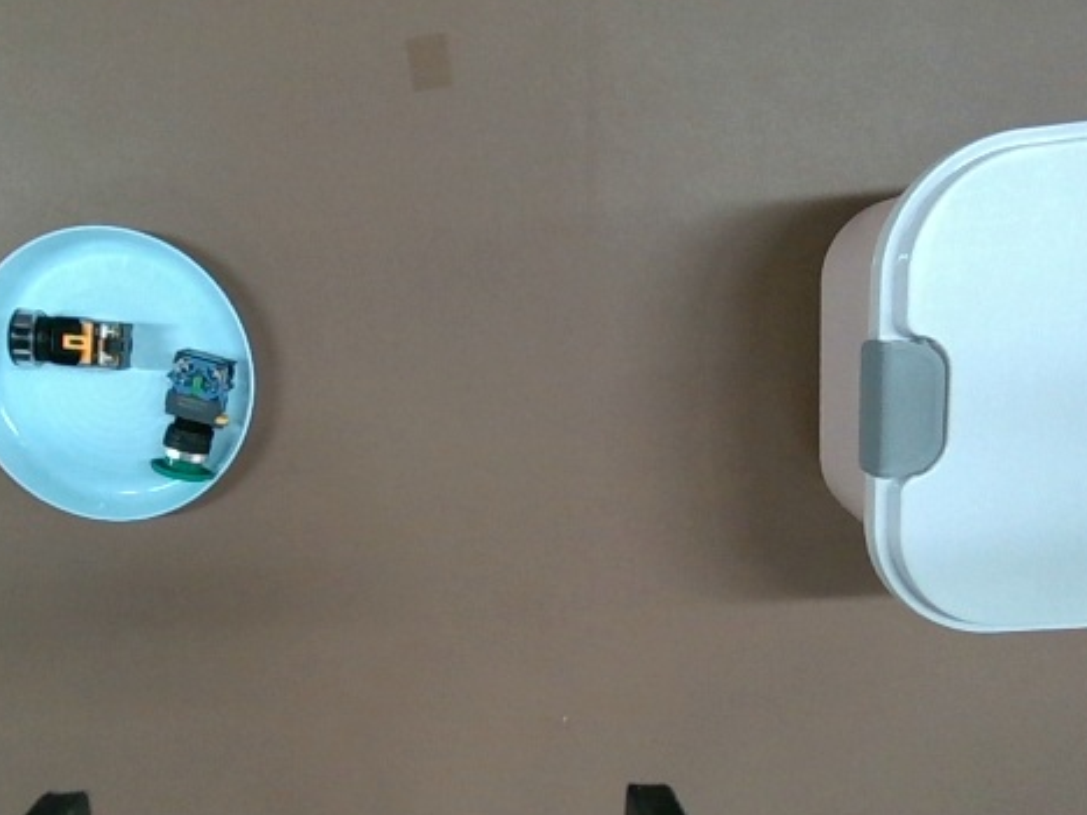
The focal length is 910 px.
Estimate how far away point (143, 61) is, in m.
0.537
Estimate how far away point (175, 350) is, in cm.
57.3
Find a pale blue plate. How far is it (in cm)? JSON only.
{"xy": [75, 431], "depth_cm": 58.5}
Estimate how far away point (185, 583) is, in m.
0.610
